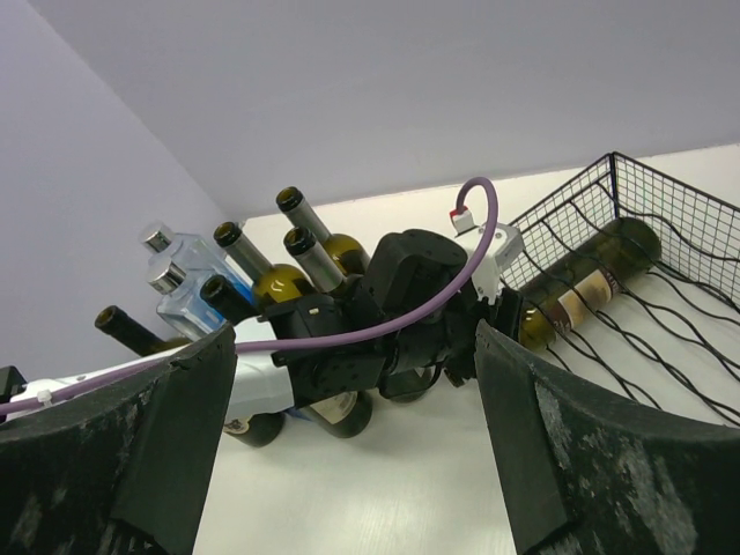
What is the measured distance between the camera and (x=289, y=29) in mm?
678

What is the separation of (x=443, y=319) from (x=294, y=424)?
372 mm

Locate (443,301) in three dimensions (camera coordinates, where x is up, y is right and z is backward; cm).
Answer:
(-1.5, 5.0, -32.1)

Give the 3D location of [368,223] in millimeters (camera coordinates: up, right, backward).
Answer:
(107, -9, -870)

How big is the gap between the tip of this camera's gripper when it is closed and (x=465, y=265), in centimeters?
19.8

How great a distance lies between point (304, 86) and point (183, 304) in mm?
466

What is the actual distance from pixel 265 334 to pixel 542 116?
1.858 ft

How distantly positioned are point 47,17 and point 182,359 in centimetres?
95.3

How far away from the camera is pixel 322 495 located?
0.567 meters

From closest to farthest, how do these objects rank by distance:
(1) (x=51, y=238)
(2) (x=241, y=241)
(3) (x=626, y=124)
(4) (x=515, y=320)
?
(4) (x=515, y=320)
(2) (x=241, y=241)
(3) (x=626, y=124)
(1) (x=51, y=238)

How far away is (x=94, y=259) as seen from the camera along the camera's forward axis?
819 mm

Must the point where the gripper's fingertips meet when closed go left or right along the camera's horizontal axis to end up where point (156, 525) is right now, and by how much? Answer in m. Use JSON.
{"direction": "left", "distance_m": 0.040}

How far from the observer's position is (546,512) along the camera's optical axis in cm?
8.8

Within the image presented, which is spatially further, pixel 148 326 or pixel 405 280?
pixel 148 326

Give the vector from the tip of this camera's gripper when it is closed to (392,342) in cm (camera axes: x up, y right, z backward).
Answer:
(-2.8, 2.1, -19.9)

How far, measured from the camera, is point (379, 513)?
0.522 metres

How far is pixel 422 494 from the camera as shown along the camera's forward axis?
1.692 feet

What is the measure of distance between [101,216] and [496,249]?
2.489 ft

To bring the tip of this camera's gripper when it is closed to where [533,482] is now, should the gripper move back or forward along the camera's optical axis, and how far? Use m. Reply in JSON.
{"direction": "back", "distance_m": 0.054}

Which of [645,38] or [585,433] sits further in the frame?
[645,38]

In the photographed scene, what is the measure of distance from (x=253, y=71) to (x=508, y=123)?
428mm

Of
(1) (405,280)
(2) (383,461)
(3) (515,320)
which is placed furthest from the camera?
(2) (383,461)

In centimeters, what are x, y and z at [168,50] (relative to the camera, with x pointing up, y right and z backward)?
(39.0, -34.8, -76.3)

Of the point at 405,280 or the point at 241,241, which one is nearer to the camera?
the point at 405,280

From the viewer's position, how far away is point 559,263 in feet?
1.776

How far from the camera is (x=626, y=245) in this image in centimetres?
51.5

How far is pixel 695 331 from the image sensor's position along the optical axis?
0.494 m
